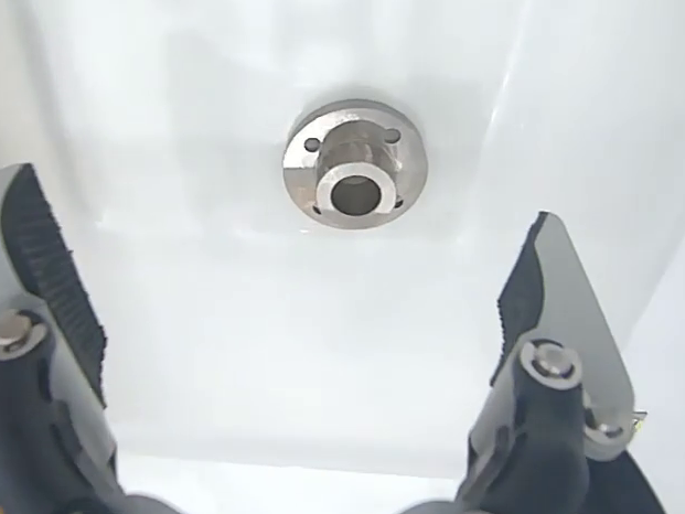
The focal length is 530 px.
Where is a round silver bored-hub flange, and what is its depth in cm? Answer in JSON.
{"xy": [354, 159], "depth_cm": 18.8}
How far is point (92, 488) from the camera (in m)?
0.069
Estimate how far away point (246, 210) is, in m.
0.229
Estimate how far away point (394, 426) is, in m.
0.316
